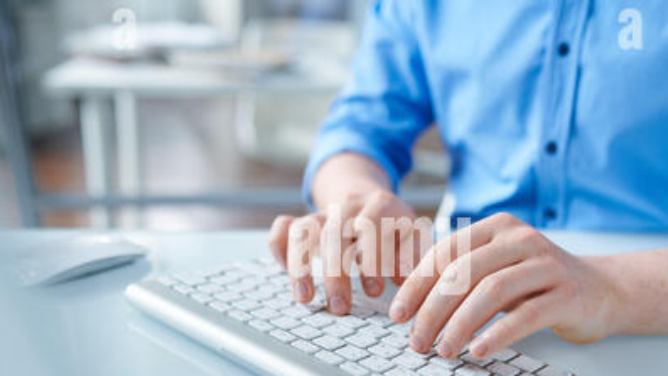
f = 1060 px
Looking at this photo, is the silver keyboard or the computer mouse farther from where the picture was taken?
Answer: computer mouse
What's the 3D distance the shirt cuff at <339, 147> to the computer mouse at <75, 258> (centimetres)? Leave out the unit.
Answer: 28.9
What's the z-distance of the shirt cuff at <339, 147> from the camera (centimetres)? Leave out the unit.
Answer: 96.5
